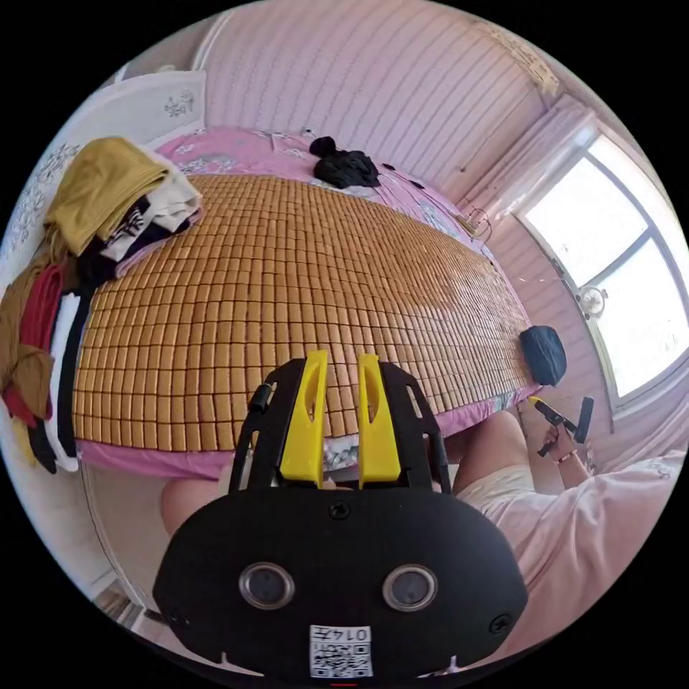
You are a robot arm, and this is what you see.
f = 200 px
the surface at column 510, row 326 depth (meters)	0.826
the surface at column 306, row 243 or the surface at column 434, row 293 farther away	surface at column 434, row 293
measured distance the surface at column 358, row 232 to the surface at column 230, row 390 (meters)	0.581
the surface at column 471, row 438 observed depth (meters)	0.519
